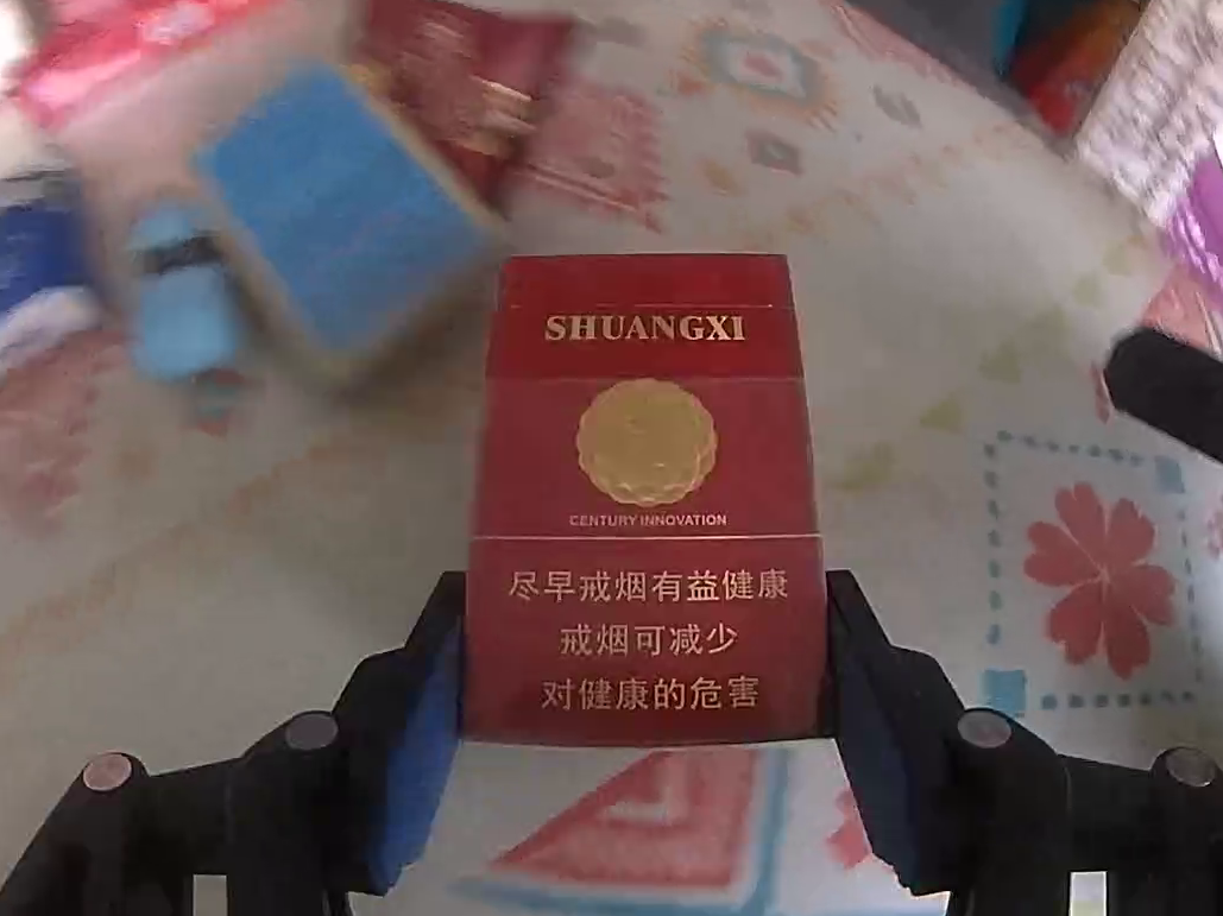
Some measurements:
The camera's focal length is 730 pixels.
**Question:** In this image, is the red cigarette pack at (643,554) narrower than 8 centimetres?
**Answer:** yes

